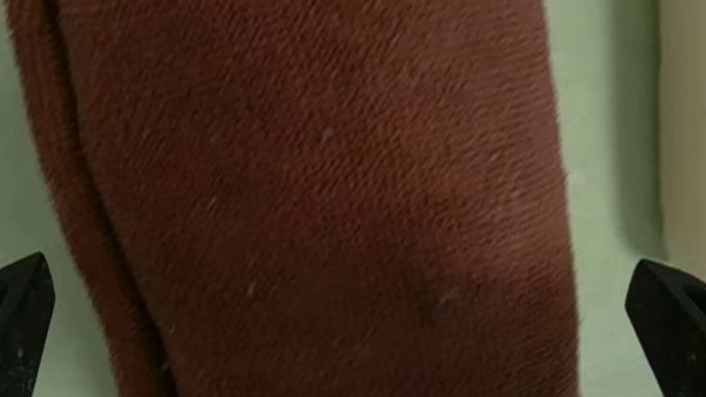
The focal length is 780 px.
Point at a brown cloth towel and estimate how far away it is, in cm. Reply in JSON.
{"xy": [279, 19], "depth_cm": 9.8}
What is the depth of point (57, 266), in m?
0.165
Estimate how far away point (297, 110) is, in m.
0.101
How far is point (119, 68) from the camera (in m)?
0.106
